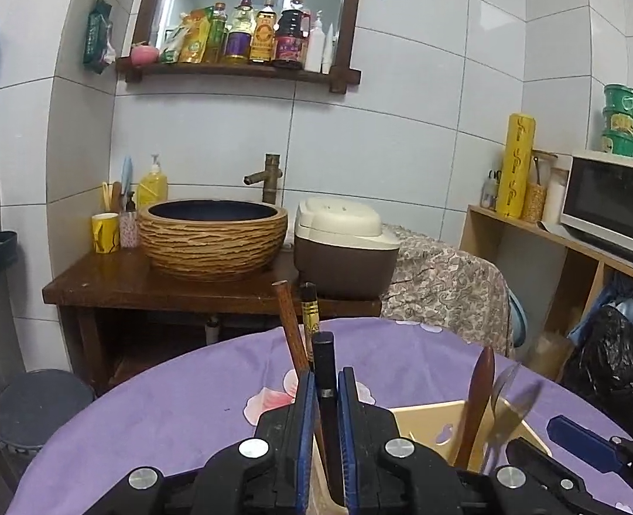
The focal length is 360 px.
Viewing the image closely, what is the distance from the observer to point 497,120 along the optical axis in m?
1.201

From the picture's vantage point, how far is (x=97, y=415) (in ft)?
1.098

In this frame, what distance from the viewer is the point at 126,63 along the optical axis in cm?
87.8

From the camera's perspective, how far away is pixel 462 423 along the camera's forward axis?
0.705ft

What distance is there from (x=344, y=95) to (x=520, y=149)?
61.1cm

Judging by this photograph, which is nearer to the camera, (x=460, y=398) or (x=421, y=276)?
(x=460, y=398)

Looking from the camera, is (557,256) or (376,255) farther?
(557,256)

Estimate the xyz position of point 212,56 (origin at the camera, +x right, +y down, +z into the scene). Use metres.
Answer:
(-0.312, -0.605, 0.924)

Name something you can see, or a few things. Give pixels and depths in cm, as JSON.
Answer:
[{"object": "microwave", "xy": [619, 198], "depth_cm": 69.2}, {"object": "black chopstick", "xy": [325, 372], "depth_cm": 11.3}, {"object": "basket-weave basin", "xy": [212, 239], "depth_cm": 72.5}, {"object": "round tabletop", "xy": [186, 411], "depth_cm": 37.4}]

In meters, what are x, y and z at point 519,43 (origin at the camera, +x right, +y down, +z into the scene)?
(0.817, -0.907, 1.113)

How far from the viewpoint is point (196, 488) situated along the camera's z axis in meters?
0.060

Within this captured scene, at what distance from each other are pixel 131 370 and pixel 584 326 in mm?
1161

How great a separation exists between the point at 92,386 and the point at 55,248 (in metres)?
0.355

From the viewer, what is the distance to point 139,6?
34.19 inches

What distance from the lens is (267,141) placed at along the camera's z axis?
1.102m

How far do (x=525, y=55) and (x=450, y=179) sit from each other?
2.215 ft

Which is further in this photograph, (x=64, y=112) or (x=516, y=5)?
(x=516, y=5)

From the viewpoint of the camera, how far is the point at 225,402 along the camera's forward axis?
0.400m
